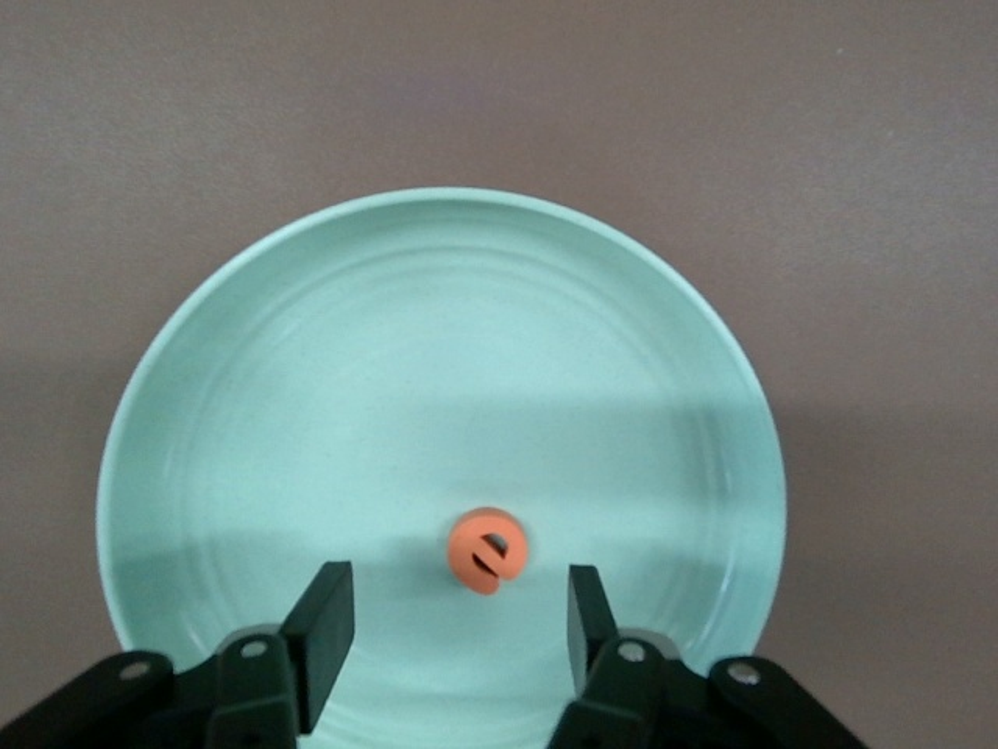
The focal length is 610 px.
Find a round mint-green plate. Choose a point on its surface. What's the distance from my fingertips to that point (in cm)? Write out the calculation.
Where the fingertips would meet: at (463, 596), depth ≈ 16.4 cm
Round mint-green plate: at (417, 358), depth ≈ 18.7 cm
Ahead = object depth - fingertip depth = 18.7 - 16.4 = 2.3 cm
Right of the fingertips ≈ -1.6 cm
Down from the fingertips ≈ -6.6 cm
Total distance = sqrt(ahead^2 + right^2 + down^2) = sqrt(2.3^2 + (-1.6)^2 + (-6.6)^2) = 7.2 cm
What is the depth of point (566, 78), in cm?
18.5
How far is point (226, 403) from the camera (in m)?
0.180
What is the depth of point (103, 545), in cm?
16.5
